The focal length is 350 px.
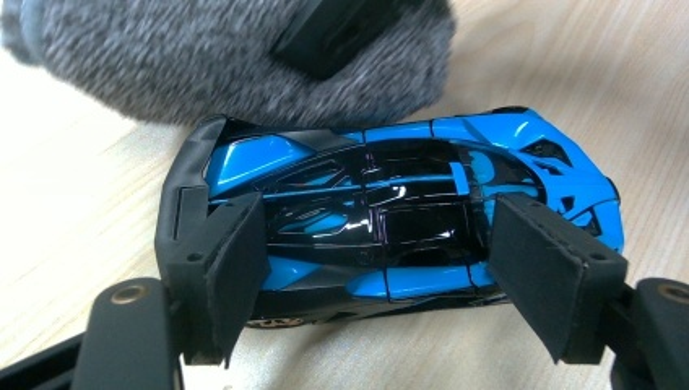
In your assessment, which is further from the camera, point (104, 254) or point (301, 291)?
point (104, 254)

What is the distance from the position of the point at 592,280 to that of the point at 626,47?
187 millimetres

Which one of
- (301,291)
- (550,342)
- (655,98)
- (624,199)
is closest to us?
(550,342)

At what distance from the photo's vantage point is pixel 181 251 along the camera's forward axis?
0.209 feet

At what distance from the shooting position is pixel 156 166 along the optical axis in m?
0.150

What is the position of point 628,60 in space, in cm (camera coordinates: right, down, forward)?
(14.7, -7.0, 18.1)

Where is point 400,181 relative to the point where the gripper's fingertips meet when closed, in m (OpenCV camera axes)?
(0.009, -0.012, 0.002)

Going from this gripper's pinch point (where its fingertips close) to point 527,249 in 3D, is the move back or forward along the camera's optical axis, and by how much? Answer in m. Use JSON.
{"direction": "back", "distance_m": 0.036}

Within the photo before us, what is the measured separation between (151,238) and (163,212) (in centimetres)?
5.1

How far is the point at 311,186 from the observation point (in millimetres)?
115

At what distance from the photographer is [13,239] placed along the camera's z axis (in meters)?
0.134

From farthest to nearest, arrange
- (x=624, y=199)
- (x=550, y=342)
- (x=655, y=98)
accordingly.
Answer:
(x=655, y=98) → (x=624, y=199) → (x=550, y=342)

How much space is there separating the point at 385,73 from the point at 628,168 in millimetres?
116

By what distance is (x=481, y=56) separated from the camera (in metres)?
0.183

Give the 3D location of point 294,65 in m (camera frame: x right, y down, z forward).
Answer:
(-0.016, -0.043, 0.116)

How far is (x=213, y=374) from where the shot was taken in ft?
0.364

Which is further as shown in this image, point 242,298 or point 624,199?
point 624,199

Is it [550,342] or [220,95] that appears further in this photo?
[220,95]

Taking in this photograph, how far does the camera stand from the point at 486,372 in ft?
0.368

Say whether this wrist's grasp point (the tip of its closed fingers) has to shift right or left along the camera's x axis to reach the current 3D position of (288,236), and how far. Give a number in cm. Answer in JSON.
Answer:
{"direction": "left", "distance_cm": 2.6}

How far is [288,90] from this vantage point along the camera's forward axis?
122 mm

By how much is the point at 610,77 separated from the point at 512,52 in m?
0.048

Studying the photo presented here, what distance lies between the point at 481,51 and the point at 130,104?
165 mm

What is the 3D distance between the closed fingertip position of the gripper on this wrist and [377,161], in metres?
0.020

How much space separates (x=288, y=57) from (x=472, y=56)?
0.370 feet

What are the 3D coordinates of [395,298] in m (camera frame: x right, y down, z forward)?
(0.015, 0.031, 0.106)

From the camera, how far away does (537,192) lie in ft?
0.348
